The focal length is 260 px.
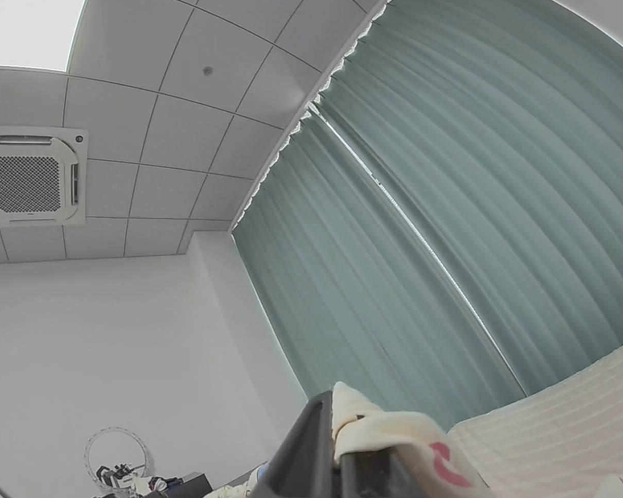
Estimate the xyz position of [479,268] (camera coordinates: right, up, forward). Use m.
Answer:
(0.908, -0.103, 1.270)

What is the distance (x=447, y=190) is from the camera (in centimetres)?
138.7

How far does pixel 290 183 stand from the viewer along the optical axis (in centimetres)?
234.8

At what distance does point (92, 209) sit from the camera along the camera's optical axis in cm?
189.4

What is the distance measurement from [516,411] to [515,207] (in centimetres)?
98.0

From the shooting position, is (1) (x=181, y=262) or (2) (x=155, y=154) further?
(1) (x=181, y=262)

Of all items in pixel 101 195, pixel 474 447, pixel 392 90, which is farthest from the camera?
pixel 101 195

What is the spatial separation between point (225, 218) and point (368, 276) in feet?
6.01

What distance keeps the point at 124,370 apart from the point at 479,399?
264.4 centimetres

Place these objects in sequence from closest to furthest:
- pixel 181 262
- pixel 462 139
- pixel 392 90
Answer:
pixel 462 139, pixel 392 90, pixel 181 262

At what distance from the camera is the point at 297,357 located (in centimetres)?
232.2

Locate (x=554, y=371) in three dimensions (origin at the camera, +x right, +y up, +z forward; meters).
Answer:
(1.231, -0.623, 0.951)

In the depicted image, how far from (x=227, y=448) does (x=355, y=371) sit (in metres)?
1.32

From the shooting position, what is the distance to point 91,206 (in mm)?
1866

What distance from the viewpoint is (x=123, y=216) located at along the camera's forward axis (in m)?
2.14

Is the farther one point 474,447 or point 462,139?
point 462,139

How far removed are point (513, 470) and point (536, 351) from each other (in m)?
0.76

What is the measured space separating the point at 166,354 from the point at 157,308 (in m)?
0.49

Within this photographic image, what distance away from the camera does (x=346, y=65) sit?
6.152ft

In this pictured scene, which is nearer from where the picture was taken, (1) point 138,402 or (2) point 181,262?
(1) point 138,402

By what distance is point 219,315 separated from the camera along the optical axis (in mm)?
2405

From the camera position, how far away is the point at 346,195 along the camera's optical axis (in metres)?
1.90

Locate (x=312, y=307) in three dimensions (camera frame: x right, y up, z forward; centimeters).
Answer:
(0.3, -48.5, 218.6)
